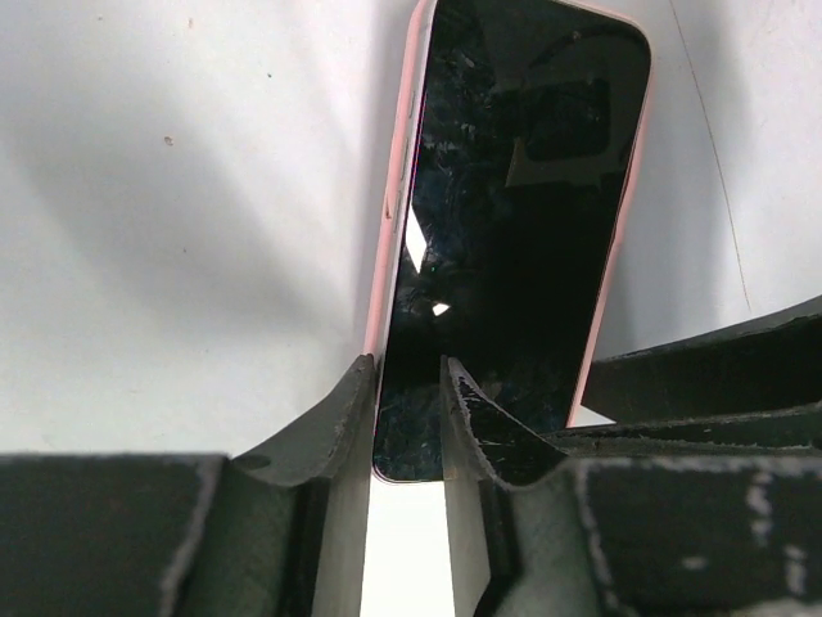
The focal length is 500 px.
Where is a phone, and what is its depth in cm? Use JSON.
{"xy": [520, 109], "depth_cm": 13.7}
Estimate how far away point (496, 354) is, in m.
0.15
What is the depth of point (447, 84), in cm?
13.0
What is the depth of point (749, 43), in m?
0.16
